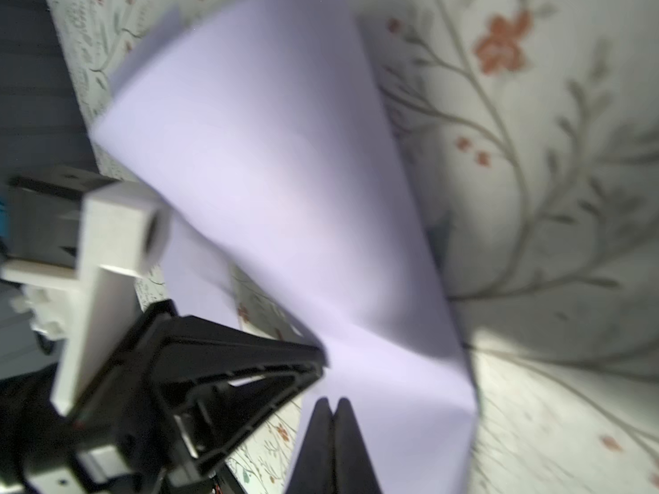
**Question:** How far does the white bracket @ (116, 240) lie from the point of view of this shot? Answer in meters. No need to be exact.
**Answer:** About 0.11 meters

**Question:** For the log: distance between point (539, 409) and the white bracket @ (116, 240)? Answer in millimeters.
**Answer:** About 151 millimeters

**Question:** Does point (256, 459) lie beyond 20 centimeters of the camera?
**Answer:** Yes

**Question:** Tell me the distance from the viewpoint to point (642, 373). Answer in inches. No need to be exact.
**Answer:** About 3 inches

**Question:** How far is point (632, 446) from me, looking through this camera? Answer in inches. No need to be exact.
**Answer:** About 3 inches

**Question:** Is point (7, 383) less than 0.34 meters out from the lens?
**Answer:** Yes

